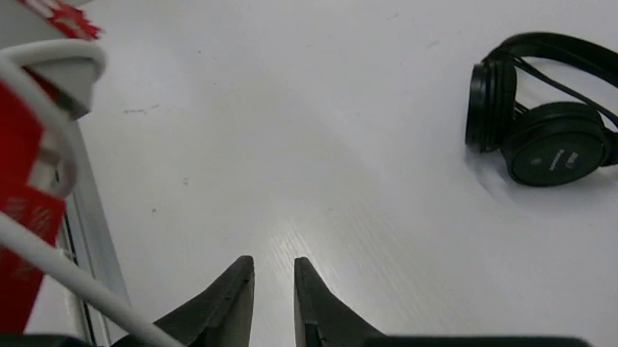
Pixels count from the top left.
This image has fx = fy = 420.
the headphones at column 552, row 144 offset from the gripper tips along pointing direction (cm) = 14.6
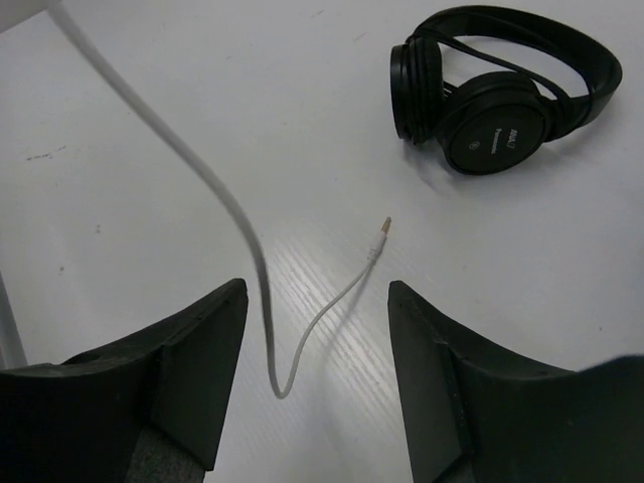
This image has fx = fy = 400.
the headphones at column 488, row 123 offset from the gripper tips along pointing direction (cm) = 13.0
